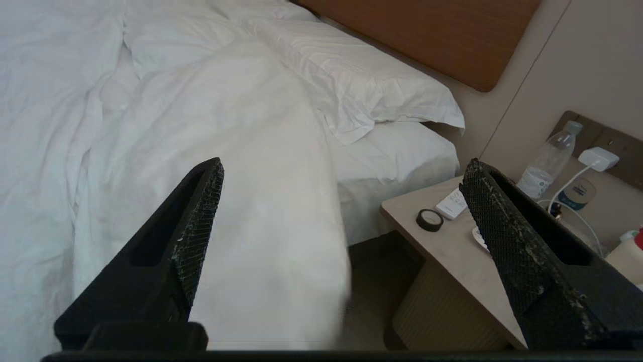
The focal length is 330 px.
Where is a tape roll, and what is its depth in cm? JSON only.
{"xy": [429, 220], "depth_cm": 76.1}
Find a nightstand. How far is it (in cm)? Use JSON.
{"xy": [467, 252], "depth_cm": 71.4}
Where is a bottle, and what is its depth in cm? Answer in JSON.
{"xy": [550, 158], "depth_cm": 85.3}
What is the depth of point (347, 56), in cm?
101.8
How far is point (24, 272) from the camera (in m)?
0.353
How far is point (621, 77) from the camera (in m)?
0.756
